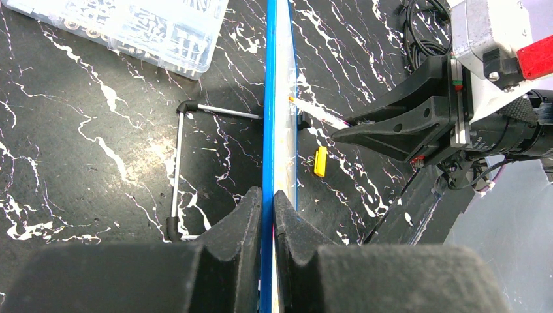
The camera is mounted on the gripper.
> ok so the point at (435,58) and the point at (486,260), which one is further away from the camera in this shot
The point at (486,260)
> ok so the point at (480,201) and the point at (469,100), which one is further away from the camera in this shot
The point at (480,201)
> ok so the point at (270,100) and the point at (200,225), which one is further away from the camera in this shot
The point at (200,225)
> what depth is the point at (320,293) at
Approximately 3.1cm
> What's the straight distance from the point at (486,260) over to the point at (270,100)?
Approximately 59.9cm
